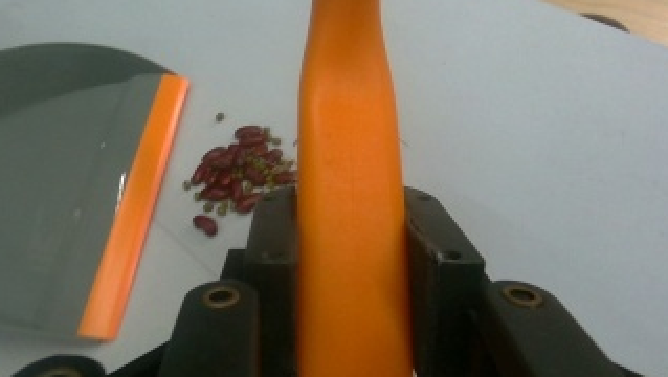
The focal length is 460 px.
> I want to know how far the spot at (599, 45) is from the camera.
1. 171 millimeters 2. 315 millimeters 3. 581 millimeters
2
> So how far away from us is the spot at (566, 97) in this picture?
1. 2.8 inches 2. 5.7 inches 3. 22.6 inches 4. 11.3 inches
4
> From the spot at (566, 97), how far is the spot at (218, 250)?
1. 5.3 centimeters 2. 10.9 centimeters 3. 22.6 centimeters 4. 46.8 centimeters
3
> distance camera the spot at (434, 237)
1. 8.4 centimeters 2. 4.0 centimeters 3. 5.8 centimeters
1
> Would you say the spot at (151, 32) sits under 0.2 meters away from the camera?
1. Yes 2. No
2
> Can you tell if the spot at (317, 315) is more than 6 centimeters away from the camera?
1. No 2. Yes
2
